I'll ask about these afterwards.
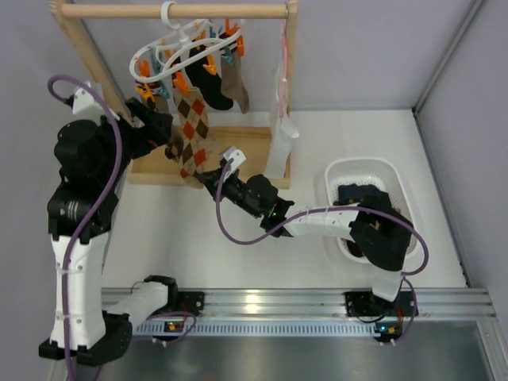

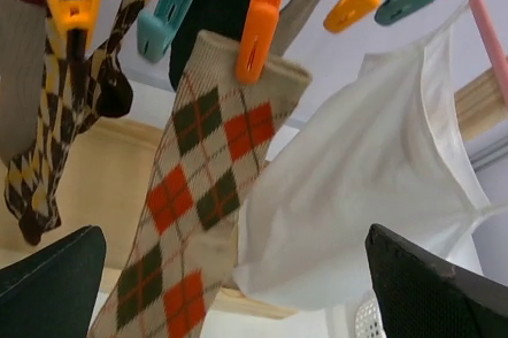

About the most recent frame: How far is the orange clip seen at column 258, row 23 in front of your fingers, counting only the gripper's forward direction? approx. 12.3 centimetres
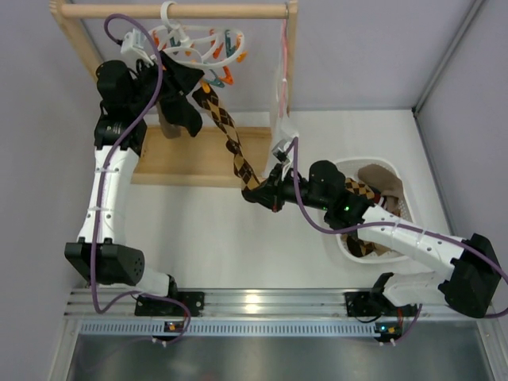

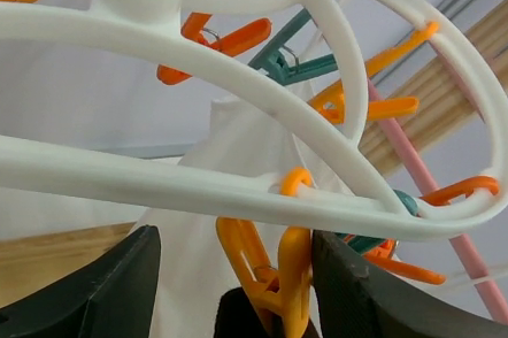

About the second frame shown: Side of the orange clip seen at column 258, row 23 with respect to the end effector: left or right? right
